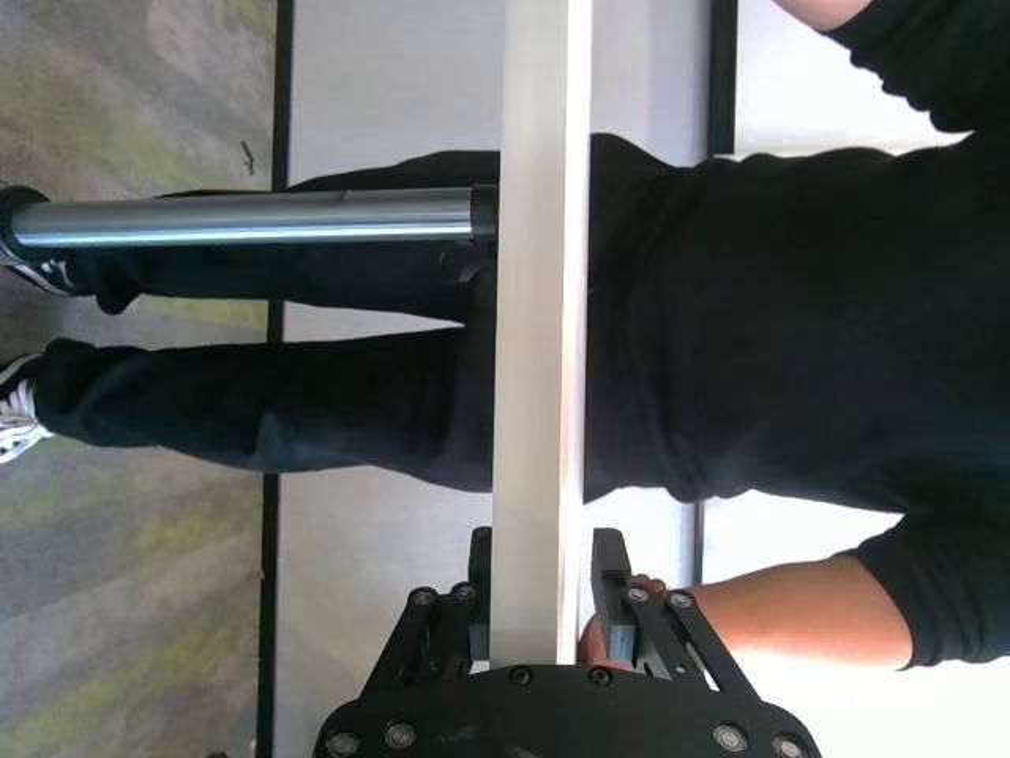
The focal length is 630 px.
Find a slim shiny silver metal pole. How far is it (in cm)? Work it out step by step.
Location: (384, 213)
Edges: (241, 194), (242, 241)
Span in pixels = √((242 − 241)² + (241 − 194)²) = 47 px
Real span ≈ 2.7 cm
Depth = focal length × real span ÷ span in pixels = 630 × 2.7 ÷ 47 = 36.2 cm
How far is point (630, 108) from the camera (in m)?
1.326
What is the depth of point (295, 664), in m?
1.452
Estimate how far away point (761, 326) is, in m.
0.528
